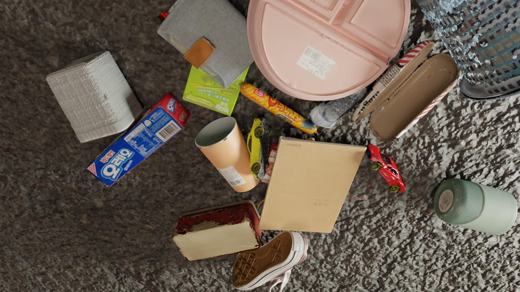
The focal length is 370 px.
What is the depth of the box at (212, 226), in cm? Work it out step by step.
Endpoints: (172, 239), (259, 222)
Physical span ~ 17.7 cm
Apparent span = sqrt((259 - 172)**2 + (239 - 222)**2) = 89 px
Distance from the camera = focal length * physical span / apparent span = 370 * 17.7 / 89 = 73.6 cm
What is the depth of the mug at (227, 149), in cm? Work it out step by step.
Endpoints: (211, 121), (244, 192)
Physical span ~ 13.6 cm
Apparent span = sqrt((244 - 211)**2 + (192 - 121)**2) = 78 px
Distance from the camera = focal length * physical span / apparent span = 370 * 13.6 / 78 = 64.5 cm
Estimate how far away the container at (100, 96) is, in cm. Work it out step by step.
Endpoints: (75, 60), (116, 134)
Physical span ~ 13.5 cm
Apparent span = sqrt((116 - 75)**2 + (134 - 60)**2) = 85 px
Distance from the camera = focal length * physical span / apparent span = 370 * 13.5 / 85 = 58.8 cm
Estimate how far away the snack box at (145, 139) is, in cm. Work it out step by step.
Endpoints: (97, 178), (182, 104)
Physical span ~ 20.0 cm
Apparent span = sqrt((182 - 97)**2 + (178 - 104)**2) = 113 px
Distance from the camera = focal length * physical span / apparent span = 370 * 20.0 / 113 = 65.5 cm
